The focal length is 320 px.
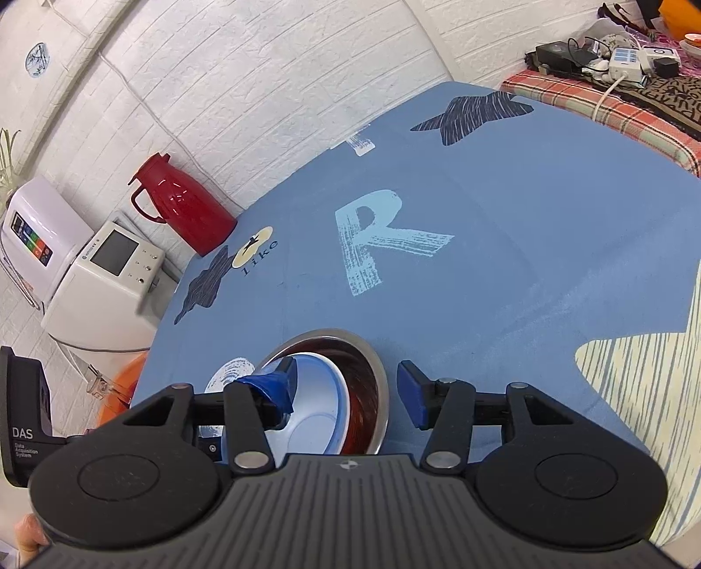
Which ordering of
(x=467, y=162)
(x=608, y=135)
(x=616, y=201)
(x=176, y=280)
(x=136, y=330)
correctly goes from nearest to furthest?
(x=616, y=201)
(x=608, y=135)
(x=467, y=162)
(x=136, y=330)
(x=176, y=280)

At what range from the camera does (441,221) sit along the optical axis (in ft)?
1.076

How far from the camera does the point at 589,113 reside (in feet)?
1.404

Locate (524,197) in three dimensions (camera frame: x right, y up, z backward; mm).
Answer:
(168, 86, -276)

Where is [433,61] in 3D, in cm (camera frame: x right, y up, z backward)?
(20.7, 56.2, -66.0)

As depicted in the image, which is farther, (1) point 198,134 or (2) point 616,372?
(1) point 198,134

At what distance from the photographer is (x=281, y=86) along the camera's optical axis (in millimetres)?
673

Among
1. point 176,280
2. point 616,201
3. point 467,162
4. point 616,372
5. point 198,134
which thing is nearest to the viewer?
point 616,372

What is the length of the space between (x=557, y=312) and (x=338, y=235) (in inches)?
11.90

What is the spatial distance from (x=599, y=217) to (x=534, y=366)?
0.471 ft

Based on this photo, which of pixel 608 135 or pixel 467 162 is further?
pixel 467 162

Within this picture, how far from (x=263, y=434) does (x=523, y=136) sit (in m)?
0.423

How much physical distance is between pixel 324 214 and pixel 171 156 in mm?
548

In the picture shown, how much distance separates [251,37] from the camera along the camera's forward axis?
582mm

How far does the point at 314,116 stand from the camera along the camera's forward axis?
2.401ft

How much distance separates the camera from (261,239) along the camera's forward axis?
0.605 metres

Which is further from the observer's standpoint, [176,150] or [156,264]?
[156,264]

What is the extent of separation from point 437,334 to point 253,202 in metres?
0.743

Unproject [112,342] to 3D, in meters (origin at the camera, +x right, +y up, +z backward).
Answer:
(-0.714, -0.169, -0.783)

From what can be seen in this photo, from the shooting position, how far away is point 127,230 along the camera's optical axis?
81.1 centimetres

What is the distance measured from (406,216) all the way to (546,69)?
657 millimetres

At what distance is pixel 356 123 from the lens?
0.753 metres

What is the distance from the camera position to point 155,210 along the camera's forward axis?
2.550ft
